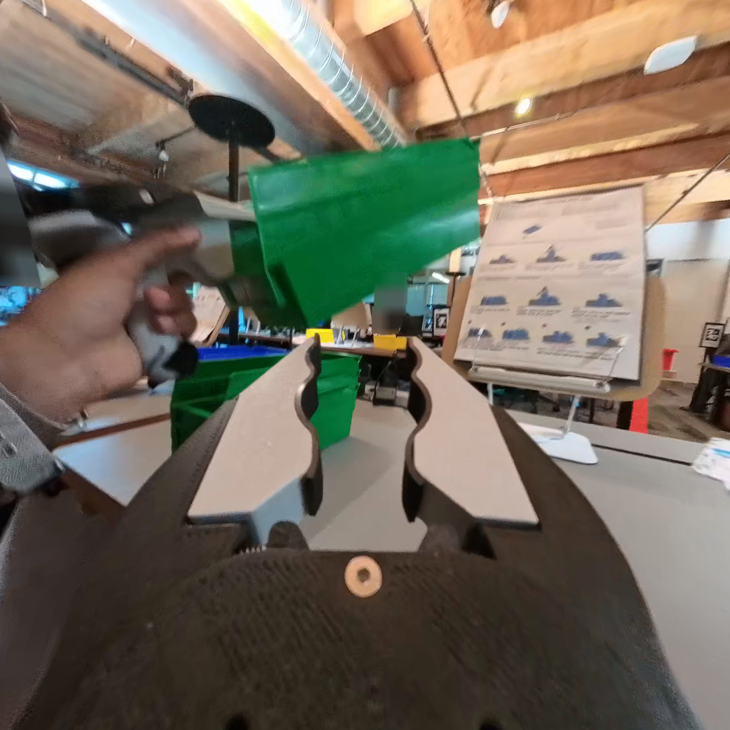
**Question:** Can you tell how far the point at (647, 8) is from the camera? [m] Number only.
**Answer:** 2.33

**Question:** What's the depth of the point at (317, 209) in this frame? [m] Number only.
**Answer:** 0.20

**Question:** In this picture, how far from the camera is the point at (190, 271)? [m] Number only.
**Answer:** 0.24

**Question:** Which one is deeper in the image, the point at (307, 126) or the point at (697, 412)?
**Answer:** point at (697, 412)

**Question:** Going by depth from the camera, is the point at (284, 61) the nearer one relative to the point at (10, 361)? (Y/N)
**Answer:** N

**Question:** How far does the point at (190, 271) sit from the point at (697, 412)? [m] Number only.
**Answer:** 5.63

